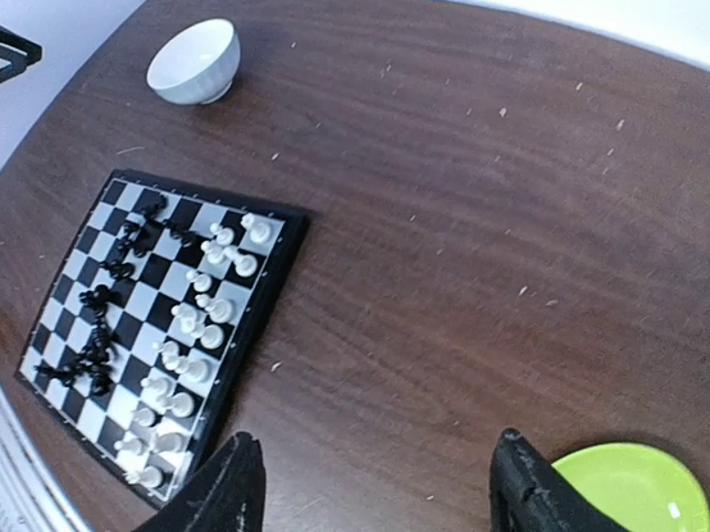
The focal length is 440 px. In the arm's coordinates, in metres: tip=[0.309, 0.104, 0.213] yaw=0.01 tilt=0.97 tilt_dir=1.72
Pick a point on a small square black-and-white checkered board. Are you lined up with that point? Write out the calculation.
Small square black-and-white checkered board: at (144, 321)
Where the gripper would land if lowered vertically: (440, 455)
Gap right in the picture ≈ -0.251 m
Gap up in the picture ≈ 0.108 m
Picture right, in the arm's axes = (cos(yaw), sin(yaw)) = (cos(0.01), sin(0.01)) = (1.000, 0.010)
Picture up, in the arm's axes = (-sin(yaw), cos(yaw)) = (-0.010, 1.000)
Move = gap right × picture right + gap up × picture up = -0.251 × (1.000, 0.010) + 0.108 × (-0.010, 1.000) = (-0.252, 0.105) m
New position = tip + move = (0.309, 0.104) + (-0.252, 0.105) = (0.057, 0.209) m
Length of the move = √((-0.252)² + 0.105²) = 0.273 m
Lined up (within 0.02 m)? 0.273 ≥ 0.02, so no
